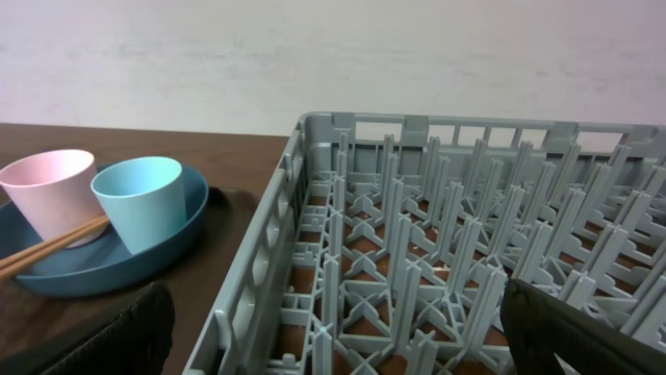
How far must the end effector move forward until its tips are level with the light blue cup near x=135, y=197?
about 17.8 cm
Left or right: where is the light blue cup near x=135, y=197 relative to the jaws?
left
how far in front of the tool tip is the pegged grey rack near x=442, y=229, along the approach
about 21.9 cm
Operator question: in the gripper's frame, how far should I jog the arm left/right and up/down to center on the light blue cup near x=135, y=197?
16.3 cm left, then 5.4 cm down
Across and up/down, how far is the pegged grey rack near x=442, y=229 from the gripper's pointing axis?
11.2 cm right, then 10.9 cm down
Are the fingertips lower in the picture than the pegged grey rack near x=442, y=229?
yes
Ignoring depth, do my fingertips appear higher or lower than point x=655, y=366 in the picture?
higher
